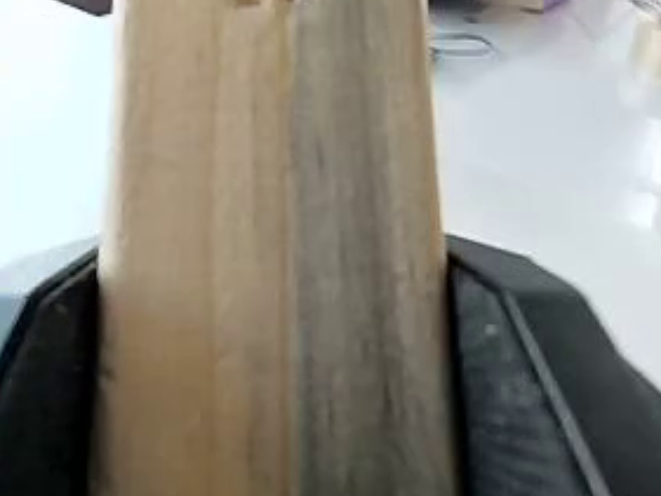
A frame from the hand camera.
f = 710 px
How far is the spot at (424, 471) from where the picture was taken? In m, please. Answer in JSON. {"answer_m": 0.08}
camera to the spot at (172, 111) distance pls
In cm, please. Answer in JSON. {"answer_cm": 8}
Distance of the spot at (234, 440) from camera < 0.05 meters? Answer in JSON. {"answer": false}
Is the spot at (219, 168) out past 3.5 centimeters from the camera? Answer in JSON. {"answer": true}
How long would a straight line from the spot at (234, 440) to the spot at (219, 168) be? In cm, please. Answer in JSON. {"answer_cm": 3}
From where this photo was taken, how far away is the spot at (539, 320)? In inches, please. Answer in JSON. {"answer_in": 3}
